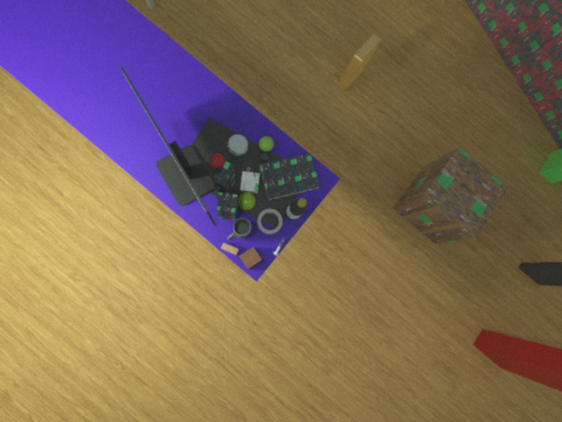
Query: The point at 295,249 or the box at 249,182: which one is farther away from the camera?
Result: the point at 295,249
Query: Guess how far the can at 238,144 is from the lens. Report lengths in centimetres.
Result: 134 cm
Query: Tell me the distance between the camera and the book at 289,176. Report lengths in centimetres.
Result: 136 cm
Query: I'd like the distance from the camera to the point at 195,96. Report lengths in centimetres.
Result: 140 cm
